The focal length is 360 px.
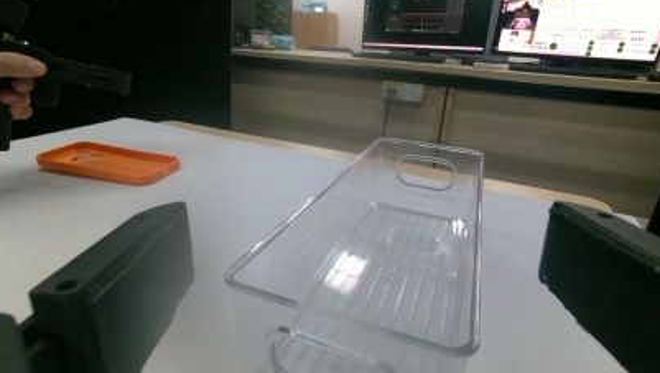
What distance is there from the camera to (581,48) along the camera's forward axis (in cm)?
146.7

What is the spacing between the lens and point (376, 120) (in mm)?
1592

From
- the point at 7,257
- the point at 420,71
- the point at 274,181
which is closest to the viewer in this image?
the point at 7,257

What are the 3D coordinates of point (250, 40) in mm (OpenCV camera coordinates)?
(-465, -865, 2113)

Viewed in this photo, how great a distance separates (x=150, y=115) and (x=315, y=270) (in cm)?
155.3

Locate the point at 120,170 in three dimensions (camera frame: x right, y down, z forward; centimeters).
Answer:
(-25.3, -2.0, 43.4)

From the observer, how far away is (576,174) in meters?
1.394

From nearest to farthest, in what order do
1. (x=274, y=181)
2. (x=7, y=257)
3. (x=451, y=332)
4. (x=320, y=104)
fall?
(x=451, y=332) < (x=7, y=257) < (x=274, y=181) < (x=320, y=104)

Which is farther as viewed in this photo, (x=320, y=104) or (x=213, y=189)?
(x=320, y=104)

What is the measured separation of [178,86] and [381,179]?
138.7 cm

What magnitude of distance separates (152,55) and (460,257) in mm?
1592

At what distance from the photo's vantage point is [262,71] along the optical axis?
5.642 ft

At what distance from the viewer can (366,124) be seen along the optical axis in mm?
1616

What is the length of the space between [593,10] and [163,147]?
169.7 centimetres

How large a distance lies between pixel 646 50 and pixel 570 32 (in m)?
0.275

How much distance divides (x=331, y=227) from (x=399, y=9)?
5.794 ft

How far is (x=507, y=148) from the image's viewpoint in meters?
1.456

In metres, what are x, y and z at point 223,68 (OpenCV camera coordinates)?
(-0.419, -0.465, 1.407)

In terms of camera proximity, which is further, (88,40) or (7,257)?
(88,40)

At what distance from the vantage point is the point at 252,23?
215.2 centimetres

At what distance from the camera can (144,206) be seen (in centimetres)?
35.6

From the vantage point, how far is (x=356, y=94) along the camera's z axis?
158.6 centimetres

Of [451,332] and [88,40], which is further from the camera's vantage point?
[88,40]
